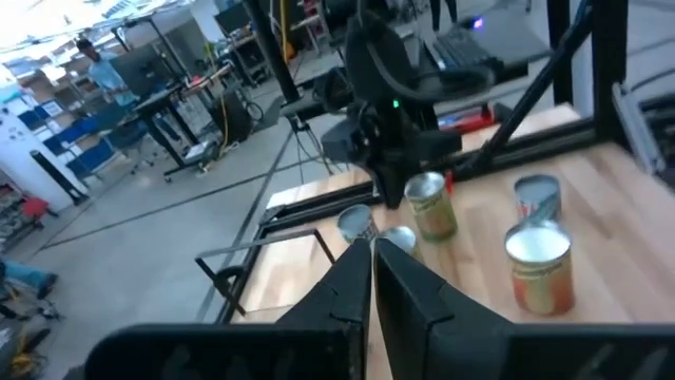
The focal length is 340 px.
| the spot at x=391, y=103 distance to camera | 39.1 cm |
